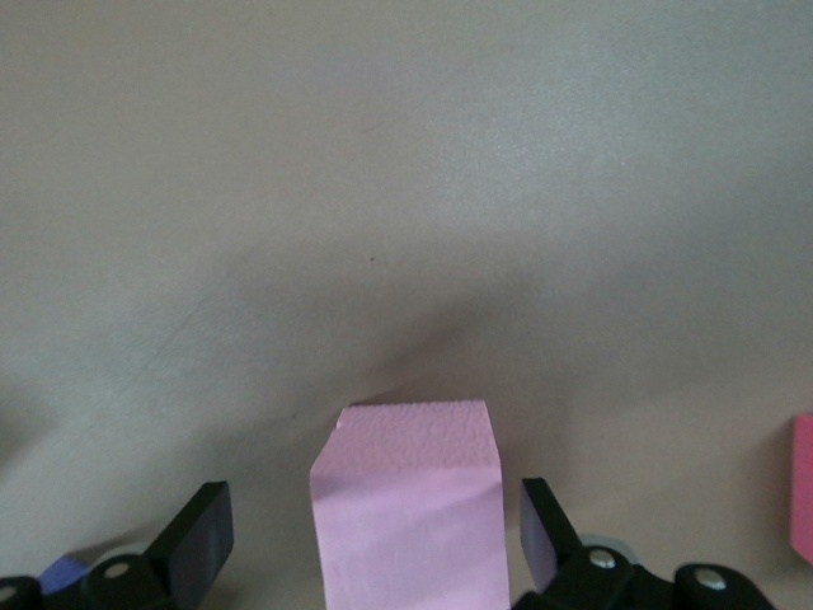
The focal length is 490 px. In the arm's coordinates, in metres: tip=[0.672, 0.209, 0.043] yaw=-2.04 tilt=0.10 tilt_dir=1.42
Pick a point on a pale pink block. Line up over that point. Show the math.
Pale pink block: pixel (404, 475)
Going straight down, the gripper lands at: (377, 486)
Error right in the image ≈ 0.011 m
Error up in the image ≈ 0.013 m
Image right, in the arm's axes = (cos(yaw), sin(yaw)) = (cos(-2.04), sin(-2.04)) = (-0.452, -0.892)
Image up, in the arm's axes = (-sin(yaw), cos(yaw)) = (0.892, -0.452)
Move = error right · image right + error up · image up = 0.011 · (-0.452, -0.892) + 0.013 · (0.892, -0.452) = (0.007, -0.016) m
Target = tip + move = (0.672, 0.209) + (0.007, -0.016) = (0.679, 0.193) m
Length of the move = √(0.007² + (-0.016)²) = 0.017 m
Lined up to begin with (within 0.02 m)? 0.017 < 0.02, so yes
